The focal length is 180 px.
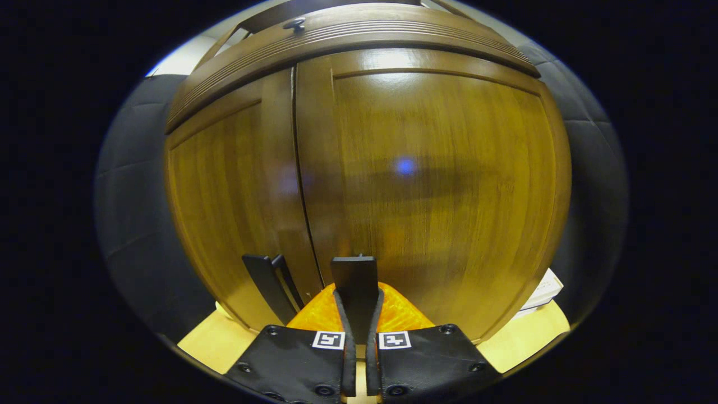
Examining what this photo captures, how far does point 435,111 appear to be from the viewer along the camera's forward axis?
0.342 ft

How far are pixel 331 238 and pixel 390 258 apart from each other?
2.02 inches

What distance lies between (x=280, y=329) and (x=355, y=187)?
111mm

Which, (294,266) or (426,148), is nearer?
(426,148)

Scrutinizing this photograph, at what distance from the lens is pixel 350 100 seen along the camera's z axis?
10.8 centimetres

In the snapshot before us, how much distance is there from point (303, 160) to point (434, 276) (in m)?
0.157

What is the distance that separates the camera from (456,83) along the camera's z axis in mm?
94

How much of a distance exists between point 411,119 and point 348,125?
1.76 inches

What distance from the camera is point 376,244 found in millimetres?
137

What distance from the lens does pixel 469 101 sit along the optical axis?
0.320 feet

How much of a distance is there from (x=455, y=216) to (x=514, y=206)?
2.53 inches

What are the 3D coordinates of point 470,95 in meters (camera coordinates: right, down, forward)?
(0.088, -0.100, 0.095)

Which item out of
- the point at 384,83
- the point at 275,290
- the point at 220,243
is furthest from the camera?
the point at 220,243

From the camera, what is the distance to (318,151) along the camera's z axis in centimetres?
12.0

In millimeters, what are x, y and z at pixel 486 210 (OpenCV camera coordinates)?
(103, 4, 120)

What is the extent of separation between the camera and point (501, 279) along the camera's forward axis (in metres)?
0.137

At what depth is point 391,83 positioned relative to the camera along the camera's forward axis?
10.2cm

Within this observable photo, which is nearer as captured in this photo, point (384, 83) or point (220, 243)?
point (384, 83)

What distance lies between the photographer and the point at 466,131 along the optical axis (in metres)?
0.106

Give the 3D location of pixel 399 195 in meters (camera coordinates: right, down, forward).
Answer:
(0.028, -0.009, 0.125)

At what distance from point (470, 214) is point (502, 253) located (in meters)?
0.070

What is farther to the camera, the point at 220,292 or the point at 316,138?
the point at 220,292

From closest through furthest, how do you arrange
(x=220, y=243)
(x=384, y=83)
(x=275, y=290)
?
(x=384, y=83) → (x=275, y=290) → (x=220, y=243)
